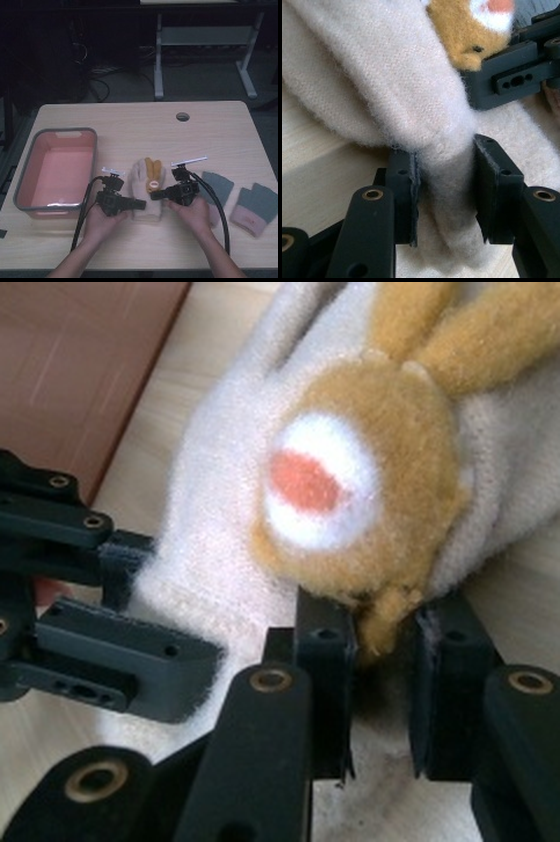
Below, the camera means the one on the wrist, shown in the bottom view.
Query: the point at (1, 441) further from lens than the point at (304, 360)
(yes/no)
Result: Yes.
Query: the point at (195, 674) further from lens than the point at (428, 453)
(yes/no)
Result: Yes.
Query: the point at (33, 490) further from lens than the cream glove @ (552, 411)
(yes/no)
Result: Yes.
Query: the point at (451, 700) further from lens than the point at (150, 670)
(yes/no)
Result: No.
